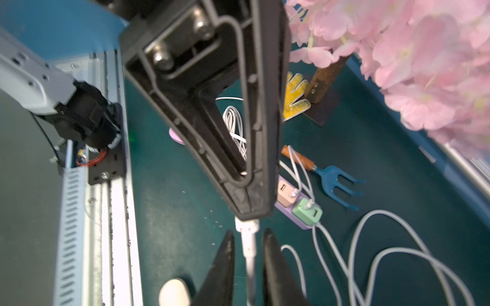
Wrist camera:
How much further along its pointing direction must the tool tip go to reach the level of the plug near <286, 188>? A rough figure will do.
around 20 cm

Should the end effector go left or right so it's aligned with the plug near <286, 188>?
right

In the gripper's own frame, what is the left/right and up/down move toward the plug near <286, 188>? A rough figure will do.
right by 8 cm / down by 13 cm

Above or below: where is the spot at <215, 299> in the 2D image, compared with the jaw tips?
below

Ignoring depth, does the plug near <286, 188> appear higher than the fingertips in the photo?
yes

